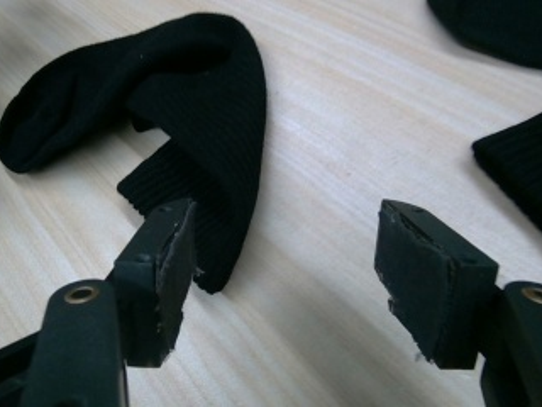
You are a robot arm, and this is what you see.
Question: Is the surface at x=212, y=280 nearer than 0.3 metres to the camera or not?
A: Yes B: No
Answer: A

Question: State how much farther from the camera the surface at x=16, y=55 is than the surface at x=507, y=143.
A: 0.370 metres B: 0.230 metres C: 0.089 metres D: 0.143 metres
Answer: C

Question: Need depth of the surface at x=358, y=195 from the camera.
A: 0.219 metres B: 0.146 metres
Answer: B

